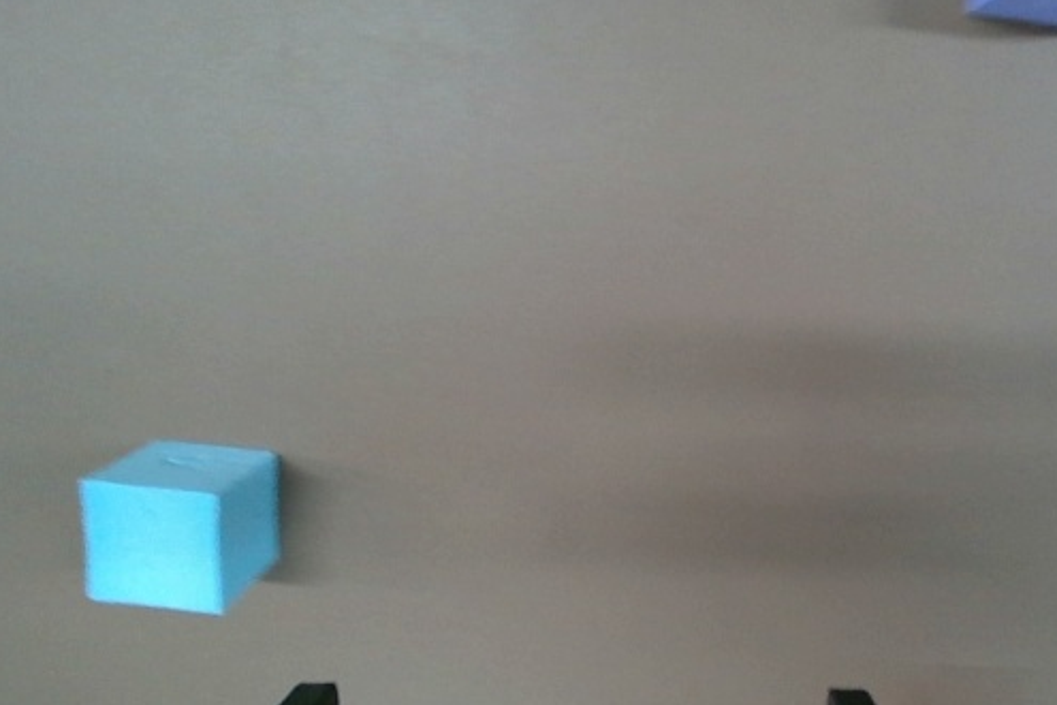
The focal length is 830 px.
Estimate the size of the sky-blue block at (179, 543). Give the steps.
Actual size ~ 8.3 cm
Edge pixels: (179, 443), (179, 609)
Size in pixels = 609 - 443 = 166 px
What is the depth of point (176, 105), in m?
0.378
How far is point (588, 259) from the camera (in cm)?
39.6
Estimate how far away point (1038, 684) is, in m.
0.455
